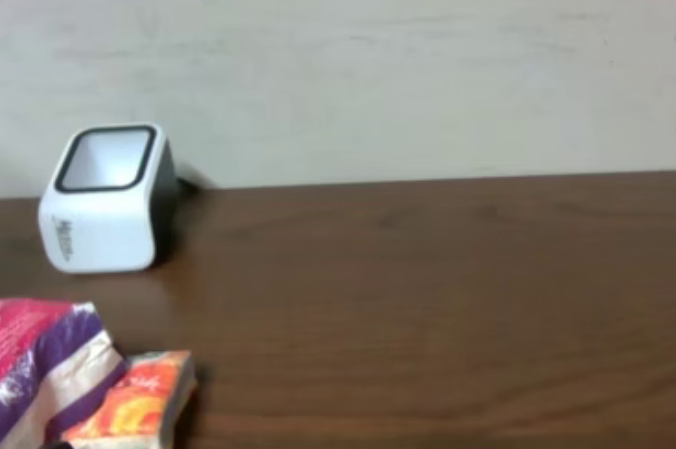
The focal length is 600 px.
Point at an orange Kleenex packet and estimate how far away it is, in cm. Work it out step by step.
Pixel: (124, 440)
Opposite edges: (110, 388), (172, 443)
Size in pixels = √((172 − 110)² + (443 − 388)²) = 83 px
Actual size ≈ 4.3 cm
Distance from the camera = focal length × actual size / size in pixels = 600 × 4.3 / 83 = 31.1 cm
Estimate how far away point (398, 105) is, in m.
0.571
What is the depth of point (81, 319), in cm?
30.1
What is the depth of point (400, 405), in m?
0.338
